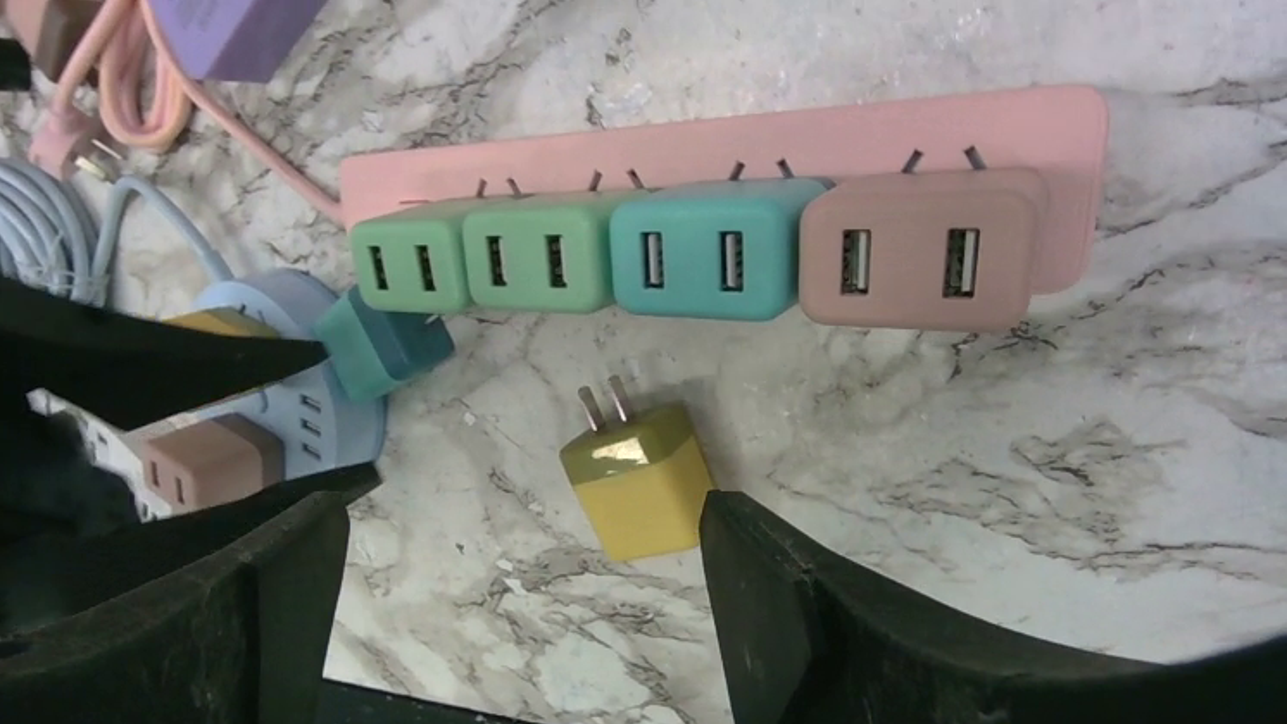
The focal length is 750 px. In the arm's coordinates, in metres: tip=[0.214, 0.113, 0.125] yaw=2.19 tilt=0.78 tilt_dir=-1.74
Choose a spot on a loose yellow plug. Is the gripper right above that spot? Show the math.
Loose yellow plug: pixel (639, 480)
Spot straight below the gripper: (741, 366)
Error right in the picture ≈ -0.021 m
Error up in the picture ≈ -0.034 m
Picture right, in the arm's axes = (cos(yaw), sin(yaw)) = (cos(2.19), sin(2.19)) = (-0.580, 0.814)
Picture up, in the arm's axes = (-sin(yaw), cos(yaw)) = (-0.814, -0.580)
Move = error right · picture right + error up · picture up = -0.021 · (-0.580, 0.814) + (-0.034) · (-0.814, -0.580) = (0.040, 0.003) m
Target = tip + move = (0.214, 0.113) + (0.040, 0.003) = (0.254, 0.116) m
Distance to move = √(0.040² + 0.003²) = 0.040 m
Lined up (within 0.02 m)? 0.040 ≥ 0.02, so no
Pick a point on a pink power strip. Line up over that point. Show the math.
Pink power strip: pixel (1067, 142)
Spot straight below the gripper: (741, 366)
Error right in the picture ≈ 0.076 m
Error up in the picture ≈ 0.069 m
Picture right, in the arm's axes = (cos(yaw), sin(yaw)) = (cos(2.19), sin(2.19)) = (-0.580, 0.814)
Picture up, in the arm's axes = (-sin(yaw), cos(yaw)) = (-0.814, -0.580)
Move = error right · picture right + error up · picture up = 0.076 · (-0.580, 0.814) + 0.069 · (-0.814, -0.580) = (-0.100, 0.022) m
Target = tip + move = (0.214, 0.113) + (-0.100, 0.022) = (0.114, 0.135) m
Distance to move = √((-0.100)² + 0.022²) = 0.102 m
Lined up before the move (within 0.02 m)? 0.102 ≥ 0.02, so no
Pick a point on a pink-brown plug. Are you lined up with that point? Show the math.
Pink-brown plug: pixel (195, 469)
Spot straight below the gripper: (741, 366)
Error right in the picture ≈ -0.210 m
Error up in the picture ≈ -0.063 m
Picture right, in the arm's axes = (cos(yaw), sin(yaw)) = (cos(2.19), sin(2.19)) = (-0.580, 0.814)
Picture up, in the arm's axes = (-sin(yaw), cos(yaw)) = (-0.814, -0.580)
Move = error right · picture right + error up · picture up = -0.210 · (-0.580, 0.814) + (-0.063) · (-0.814, -0.580) = (0.173, -0.134) m
Target = tip + move = (0.214, 0.113) + (0.173, -0.134) = (0.387, -0.021) m
Distance to move = √(0.173² + (-0.134)²) = 0.219 m
Lined up (within 0.02 m)? 0.219 ≥ 0.02, so no
